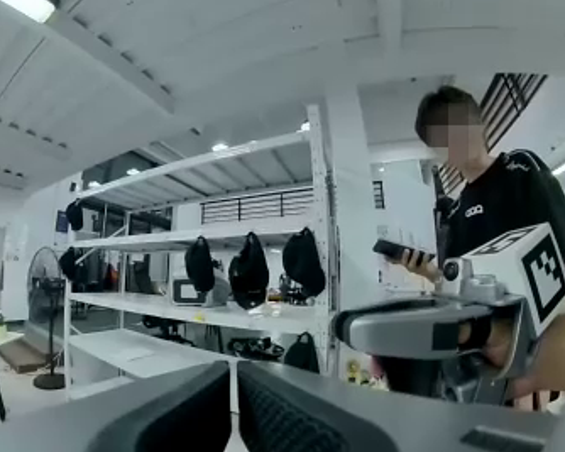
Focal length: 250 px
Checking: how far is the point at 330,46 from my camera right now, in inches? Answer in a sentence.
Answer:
The camera is separated from the point at 330,46 by 70.1 in.
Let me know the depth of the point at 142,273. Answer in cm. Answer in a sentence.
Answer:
The point at 142,273 sits 282.5 cm from the camera.
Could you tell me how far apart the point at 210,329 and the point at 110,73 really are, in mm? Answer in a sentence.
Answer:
The estimated distance from the point at 110,73 to the point at 210,329 is 3357 mm.
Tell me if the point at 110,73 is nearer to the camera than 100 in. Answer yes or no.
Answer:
Yes.
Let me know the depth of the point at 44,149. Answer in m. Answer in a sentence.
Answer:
The depth of the point at 44,149 is 2.331 m.
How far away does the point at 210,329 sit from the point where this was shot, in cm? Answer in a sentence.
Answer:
The point at 210,329 has a depth from the camera of 345.1 cm.
